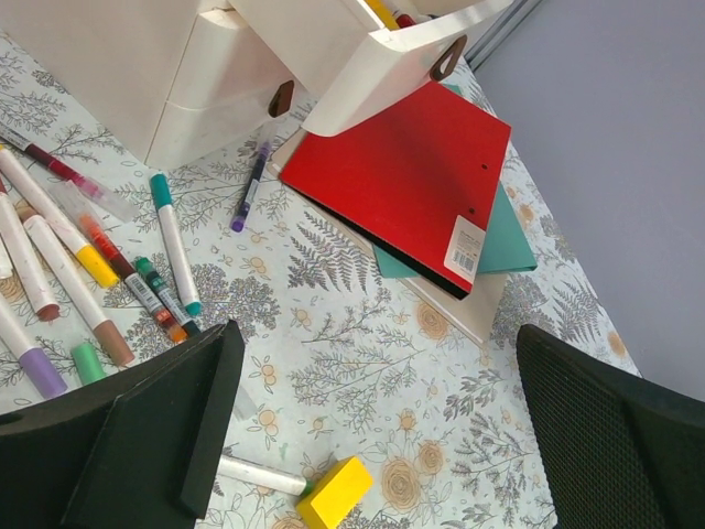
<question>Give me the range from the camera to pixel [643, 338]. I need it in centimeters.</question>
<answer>About 74.6 centimeters from the camera.</answer>
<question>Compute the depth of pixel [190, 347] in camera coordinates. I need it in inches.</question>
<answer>It's about 4.7 inches away.</answer>
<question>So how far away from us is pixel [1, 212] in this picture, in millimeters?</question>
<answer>Approximately 319 millimeters.</answer>
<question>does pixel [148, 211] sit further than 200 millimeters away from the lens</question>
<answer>yes</answer>
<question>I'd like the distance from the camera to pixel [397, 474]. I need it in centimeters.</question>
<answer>Pixel [397, 474] sits about 39.2 centimeters away.</answer>
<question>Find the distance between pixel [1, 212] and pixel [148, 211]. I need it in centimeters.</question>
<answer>roughly 9.4 centimeters</answer>
